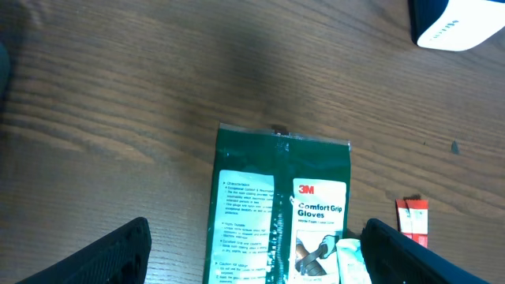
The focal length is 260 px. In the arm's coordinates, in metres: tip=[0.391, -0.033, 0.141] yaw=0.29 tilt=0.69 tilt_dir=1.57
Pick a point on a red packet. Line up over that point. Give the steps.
Red packet: pixel (411, 208)
Spot straight below the gripper: (217, 211)
Offset right in the picture ≈ 0.206 m
Offset up in the picture ≈ 0.001 m
Picture right, in the arm's axes = (cos(yaw), sin(yaw)) = (cos(0.29), sin(0.29)) = (0.958, 0.286)
Picture up, in the arm's axes = (-sin(yaw), cos(yaw)) = (-0.286, 0.958)
Move = offset right × picture right + offset up × picture up = 0.206 × (0.958, 0.286) + 0.001 × (-0.286, 0.958) = (0.197, 0.060) m
Goal = tip + move = (0.391, -0.033) + (0.197, 0.060) = (0.588, 0.027) m
Length of the move = √(0.197² + 0.060²) = 0.206 m
Already lined up (within 0.02 m)? 0.206 ≥ 0.02, so no
